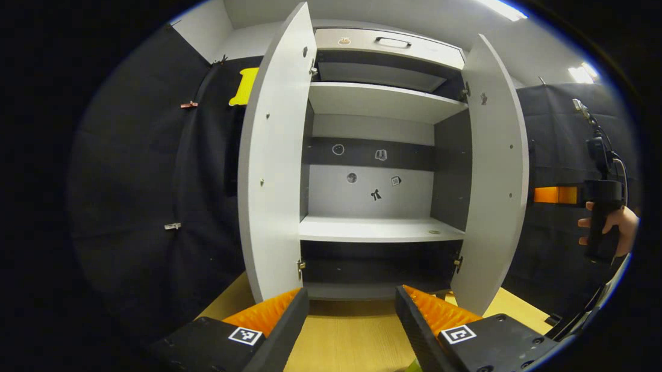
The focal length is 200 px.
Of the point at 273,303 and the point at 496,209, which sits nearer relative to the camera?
the point at 273,303

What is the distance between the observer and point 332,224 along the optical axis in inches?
22.25

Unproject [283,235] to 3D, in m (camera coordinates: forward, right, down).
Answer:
(0.312, -0.083, 0.095)

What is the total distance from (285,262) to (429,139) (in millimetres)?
735

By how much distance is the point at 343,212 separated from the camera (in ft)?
2.38

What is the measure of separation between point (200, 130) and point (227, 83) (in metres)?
0.34

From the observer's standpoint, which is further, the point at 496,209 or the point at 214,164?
the point at 214,164

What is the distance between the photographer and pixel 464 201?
476mm

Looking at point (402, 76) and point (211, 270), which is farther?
point (211, 270)

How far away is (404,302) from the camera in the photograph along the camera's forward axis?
0.340 feet

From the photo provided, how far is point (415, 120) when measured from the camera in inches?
27.12

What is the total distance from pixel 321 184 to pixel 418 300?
638 millimetres

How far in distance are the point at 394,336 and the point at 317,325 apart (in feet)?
0.76

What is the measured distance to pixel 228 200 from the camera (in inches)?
33.15

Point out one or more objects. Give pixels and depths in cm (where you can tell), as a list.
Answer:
- cabinet (382, 161): 71.3 cm
- counter (339, 347)

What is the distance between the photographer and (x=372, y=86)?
0.48 metres

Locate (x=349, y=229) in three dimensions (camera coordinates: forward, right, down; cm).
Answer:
(51.2, 5.0, 13.6)

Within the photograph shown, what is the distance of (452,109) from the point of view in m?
0.51
